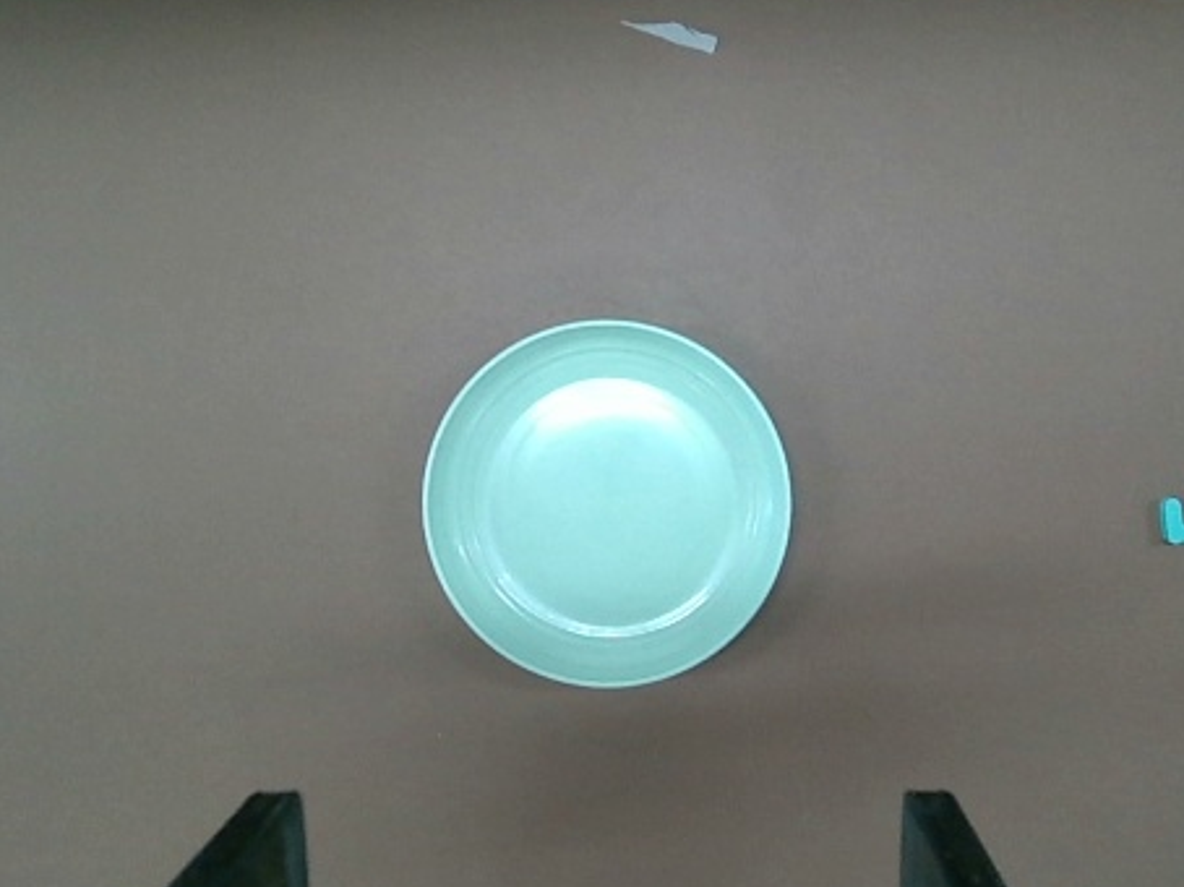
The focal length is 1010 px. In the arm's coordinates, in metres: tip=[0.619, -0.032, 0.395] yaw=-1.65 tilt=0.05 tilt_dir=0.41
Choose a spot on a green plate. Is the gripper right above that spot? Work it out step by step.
Green plate: pixel (606, 473)
Where the gripper would land: (672, 514)
Offset right in the image ≈ -0.036 m
Offset up in the image ≈ 0.023 m
Image right, in the arm's axes = (cos(yaw), sin(yaw)) = (cos(-1.65), sin(-1.65)) = (-0.079, -0.997)
Image up, in the arm's axes = (-sin(yaw), cos(yaw)) = (0.997, -0.079)
Move = offset right × image right + offset up × image up = -0.036 × (-0.079, -0.997) + 0.023 × (0.997, -0.079) = (0.026, 0.034) m
New position = tip + move = (0.619, -0.032) + (0.026, 0.034) = (0.645, 0.002) m
Length of the move = √(0.026² + 0.034²) = 0.043 m
Lined up (within 0.02 m)? 0.043 ≥ 0.02, so no
